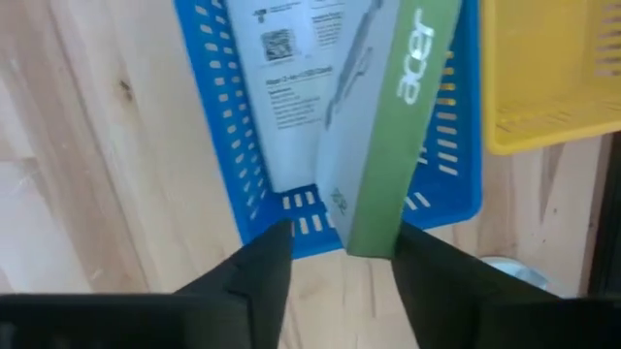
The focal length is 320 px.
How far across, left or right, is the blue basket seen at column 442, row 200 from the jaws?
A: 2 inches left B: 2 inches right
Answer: B
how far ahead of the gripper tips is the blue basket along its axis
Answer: 2 inches.
